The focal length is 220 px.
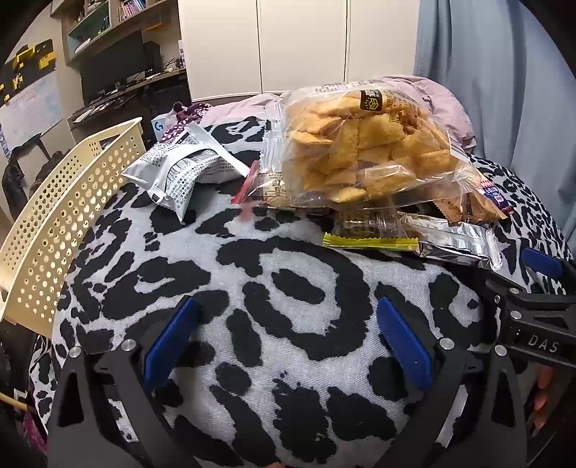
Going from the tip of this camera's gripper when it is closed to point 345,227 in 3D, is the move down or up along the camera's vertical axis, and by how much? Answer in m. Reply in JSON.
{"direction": "up", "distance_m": 0.040}

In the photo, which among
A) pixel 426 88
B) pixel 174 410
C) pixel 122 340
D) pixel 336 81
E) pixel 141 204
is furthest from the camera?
pixel 336 81

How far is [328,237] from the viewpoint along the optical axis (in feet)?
0.42

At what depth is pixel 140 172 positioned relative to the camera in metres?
0.15

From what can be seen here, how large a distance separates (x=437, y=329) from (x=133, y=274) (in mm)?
197

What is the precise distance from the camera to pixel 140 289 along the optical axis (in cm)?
11.8

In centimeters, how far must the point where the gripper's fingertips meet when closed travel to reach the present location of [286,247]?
2.9

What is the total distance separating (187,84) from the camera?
3.344ft

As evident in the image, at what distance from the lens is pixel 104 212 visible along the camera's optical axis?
0.17 meters

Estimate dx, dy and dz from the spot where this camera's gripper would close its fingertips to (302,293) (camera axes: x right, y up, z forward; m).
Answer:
(0.009, 0.003, -0.012)

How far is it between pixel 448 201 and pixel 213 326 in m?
0.18

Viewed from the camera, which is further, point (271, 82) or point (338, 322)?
point (271, 82)

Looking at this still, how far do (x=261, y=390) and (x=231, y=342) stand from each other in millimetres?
29

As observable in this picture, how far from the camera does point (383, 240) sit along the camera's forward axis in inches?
4.80

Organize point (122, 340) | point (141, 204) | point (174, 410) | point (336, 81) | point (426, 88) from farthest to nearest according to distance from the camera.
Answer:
point (336, 81)
point (426, 88)
point (141, 204)
point (122, 340)
point (174, 410)

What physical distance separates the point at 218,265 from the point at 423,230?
134 mm

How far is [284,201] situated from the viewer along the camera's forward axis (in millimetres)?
137

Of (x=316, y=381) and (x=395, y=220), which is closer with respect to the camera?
(x=316, y=381)

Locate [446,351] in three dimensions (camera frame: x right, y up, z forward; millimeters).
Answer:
(56, -40, 54)

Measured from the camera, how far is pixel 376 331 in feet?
0.33

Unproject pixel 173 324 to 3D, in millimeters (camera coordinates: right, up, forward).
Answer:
(-48, -37, 80)

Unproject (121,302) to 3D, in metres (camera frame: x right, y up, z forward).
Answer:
(-0.108, -0.044, 0.111)

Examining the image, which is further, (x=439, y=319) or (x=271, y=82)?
(x=271, y=82)

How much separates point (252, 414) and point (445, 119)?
3.187 ft

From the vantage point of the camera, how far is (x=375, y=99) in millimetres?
88

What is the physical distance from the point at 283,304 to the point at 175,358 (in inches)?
2.45

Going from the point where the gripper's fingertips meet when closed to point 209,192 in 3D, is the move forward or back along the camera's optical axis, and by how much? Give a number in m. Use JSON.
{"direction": "forward", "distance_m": 0.048}
